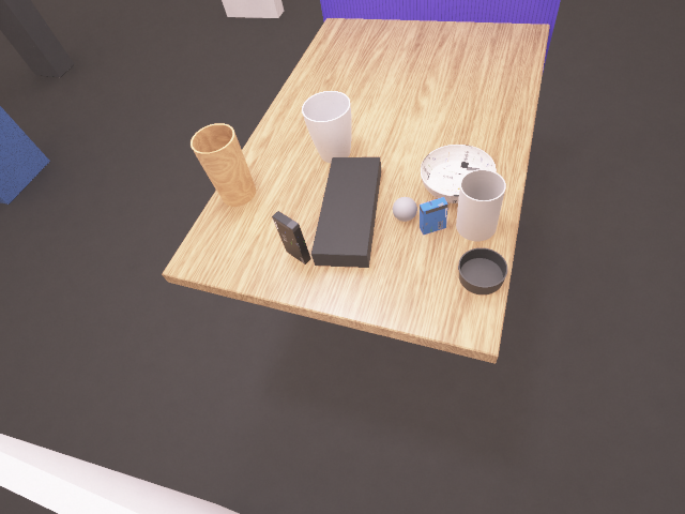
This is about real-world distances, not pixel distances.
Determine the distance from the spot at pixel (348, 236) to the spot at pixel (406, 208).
11.0 centimeters

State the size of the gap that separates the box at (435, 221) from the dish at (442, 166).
2.8 centimeters

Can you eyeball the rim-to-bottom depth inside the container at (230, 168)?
13.6 centimeters

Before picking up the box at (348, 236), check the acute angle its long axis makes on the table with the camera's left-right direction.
82 deg

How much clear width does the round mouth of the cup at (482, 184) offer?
6.3 centimeters

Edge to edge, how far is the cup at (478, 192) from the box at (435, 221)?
1.7 centimeters

